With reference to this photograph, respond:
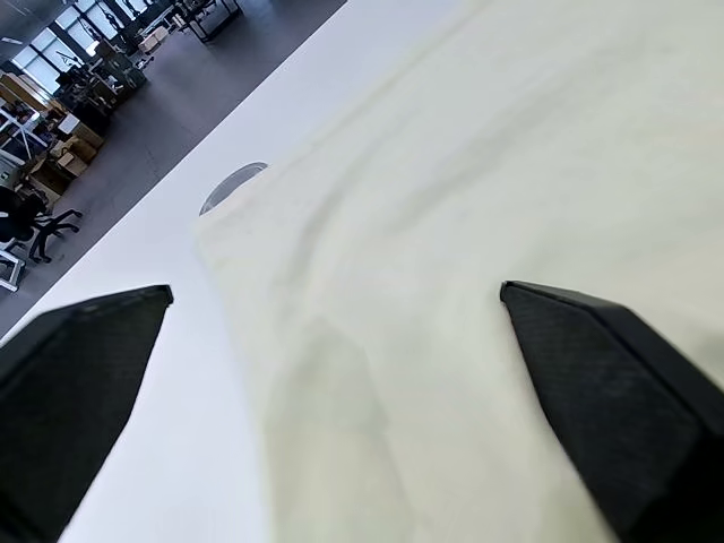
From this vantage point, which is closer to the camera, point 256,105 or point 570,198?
point 570,198

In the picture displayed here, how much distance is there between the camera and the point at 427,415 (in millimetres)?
98

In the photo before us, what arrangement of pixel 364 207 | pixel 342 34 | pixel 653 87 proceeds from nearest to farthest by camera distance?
1. pixel 653 87
2. pixel 364 207
3. pixel 342 34

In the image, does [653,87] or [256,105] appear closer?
[653,87]

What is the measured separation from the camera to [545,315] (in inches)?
3.00

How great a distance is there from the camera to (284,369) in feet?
0.446

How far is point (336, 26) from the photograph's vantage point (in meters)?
0.380

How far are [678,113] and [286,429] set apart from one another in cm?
17.0

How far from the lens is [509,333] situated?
0.099 meters

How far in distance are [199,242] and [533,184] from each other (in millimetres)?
228

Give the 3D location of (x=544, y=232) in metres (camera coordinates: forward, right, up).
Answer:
(0.112, 0.059, 0.018)

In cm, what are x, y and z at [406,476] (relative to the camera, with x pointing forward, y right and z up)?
(9.2, 1.1, -5.0)

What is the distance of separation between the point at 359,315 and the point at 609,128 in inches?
4.47

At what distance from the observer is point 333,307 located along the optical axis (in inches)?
5.67

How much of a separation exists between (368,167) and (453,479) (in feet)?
0.524

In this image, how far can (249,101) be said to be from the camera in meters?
0.396

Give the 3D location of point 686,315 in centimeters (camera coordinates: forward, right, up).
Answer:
(8.2, 7.7, -0.6)

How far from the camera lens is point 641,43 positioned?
0.140 meters

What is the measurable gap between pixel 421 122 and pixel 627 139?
10.4cm

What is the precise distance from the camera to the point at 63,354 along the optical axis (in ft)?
0.197

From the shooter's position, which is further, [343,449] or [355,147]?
[355,147]

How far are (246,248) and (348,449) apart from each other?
5.92 inches

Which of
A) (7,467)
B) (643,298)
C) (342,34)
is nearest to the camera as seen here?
(7,467)
